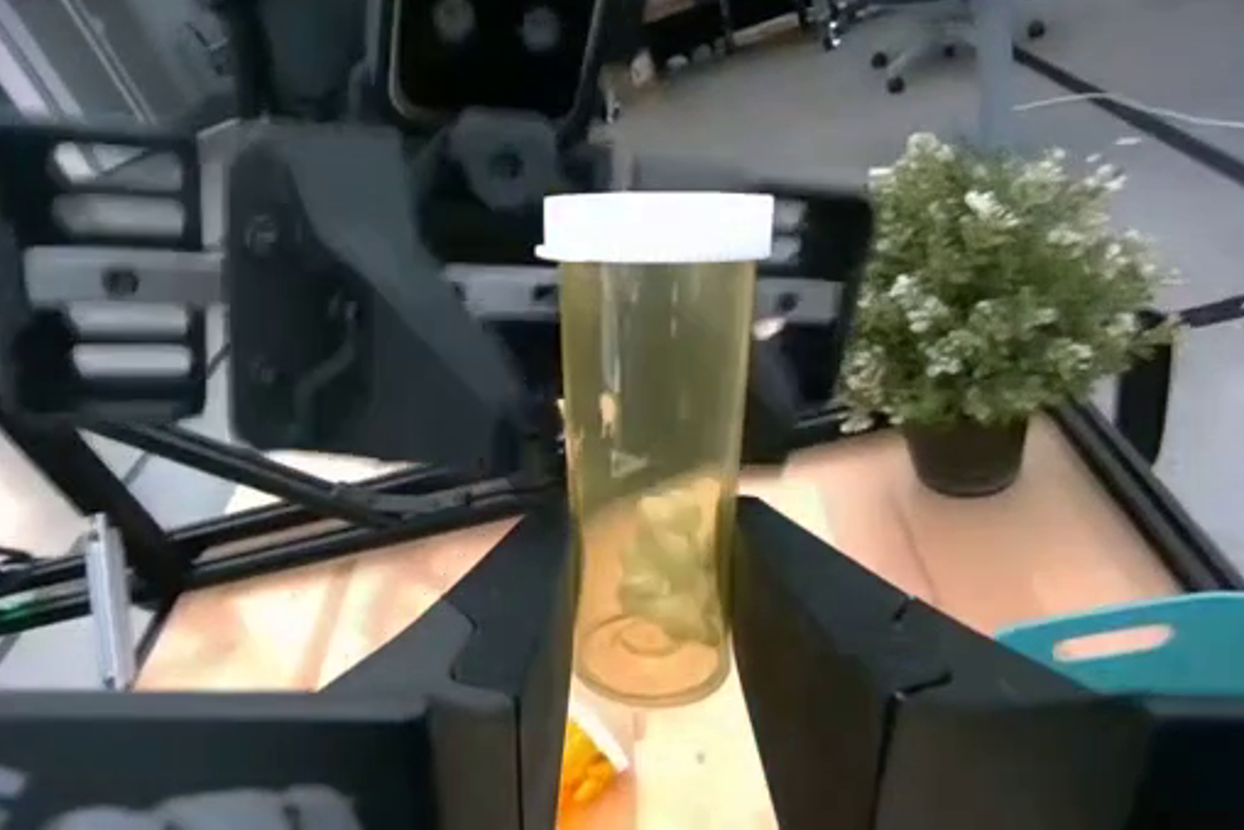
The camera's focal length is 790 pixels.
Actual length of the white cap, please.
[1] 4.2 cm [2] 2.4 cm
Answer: [2]
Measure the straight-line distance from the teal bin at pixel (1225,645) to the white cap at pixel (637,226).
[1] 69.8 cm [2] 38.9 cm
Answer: [2]
